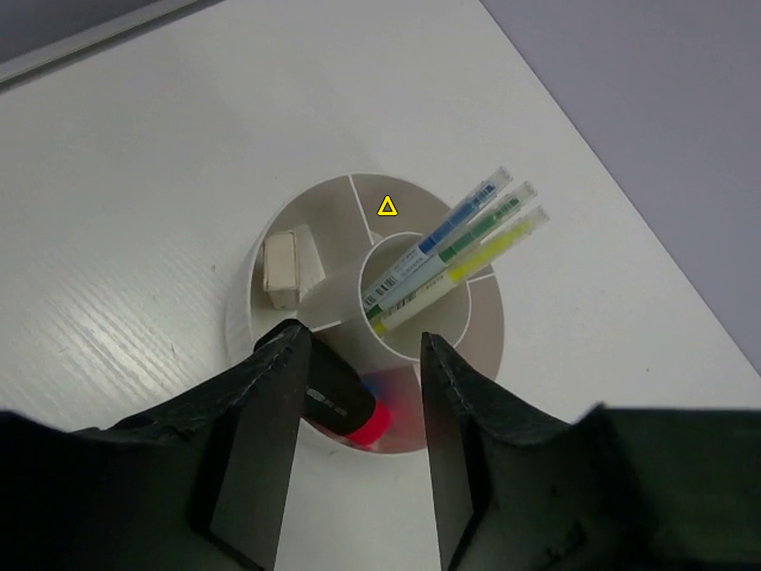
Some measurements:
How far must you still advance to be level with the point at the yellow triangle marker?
14.2 centimeters.
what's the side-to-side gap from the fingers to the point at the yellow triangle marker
Right 0.9 centimeters.
